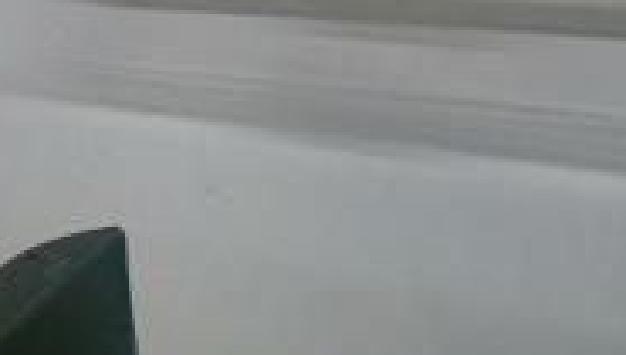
**Compute the depth of the surface at (49,113) in camera coordinates.
[A] 439 mm [B] 235 mm [C] 126 mm [D] 67 mm**
B

**How far is the surface at (49,113) located from the surface at (184,52)?
[A] 24 mm [B] 45 mm**
B

**Please estimate how far the surface at (505,133) lies from the surface at (350,191).
[A] 86 mm [B] 40 mm**
B

**Report the depth value at the surface at (346,120).
[A] 107 mm [B] 350 mm [C] 59 mm [D] 193 mm**
D

**Tell me the distance from the viewpoint to the surface at (495,147).
[A] 325 mm [B] 173 mm [C] 612 mm [D] 1152 mm**
B

**which is nearer, the surface at (184,52) or the surface at (505,133)
[A] the surface at (184,52) [B] the surface at (505,133)**
B

**Calculate the distance from the surface at (346,120) to the surface at (502,214).
[A] 51 mm [B] 24 mm [C] 35 mm [D] 75 mm**
A

